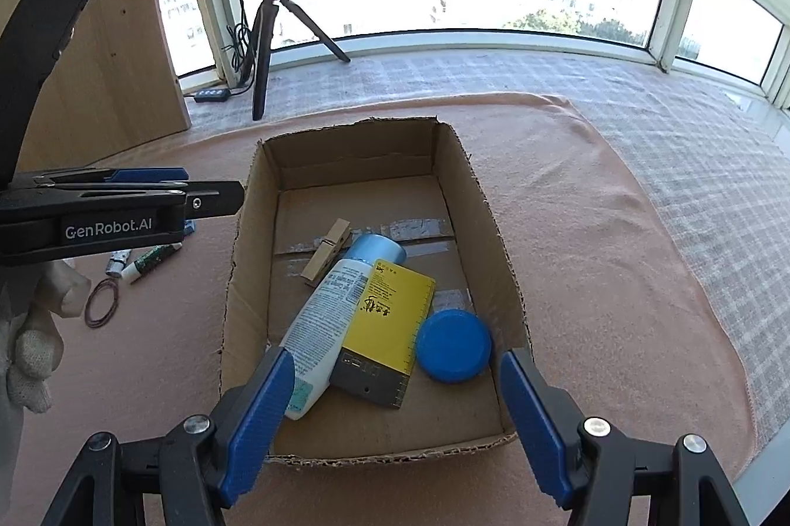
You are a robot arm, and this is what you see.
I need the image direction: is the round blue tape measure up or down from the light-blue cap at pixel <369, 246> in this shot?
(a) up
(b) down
(b)
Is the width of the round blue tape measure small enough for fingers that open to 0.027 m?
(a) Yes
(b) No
(b)
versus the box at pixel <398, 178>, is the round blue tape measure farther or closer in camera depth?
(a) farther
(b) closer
(b)
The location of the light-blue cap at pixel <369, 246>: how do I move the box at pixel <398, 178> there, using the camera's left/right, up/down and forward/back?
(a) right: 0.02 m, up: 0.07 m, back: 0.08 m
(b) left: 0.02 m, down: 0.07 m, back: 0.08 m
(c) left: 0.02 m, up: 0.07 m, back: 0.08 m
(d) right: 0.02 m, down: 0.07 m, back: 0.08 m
(b)
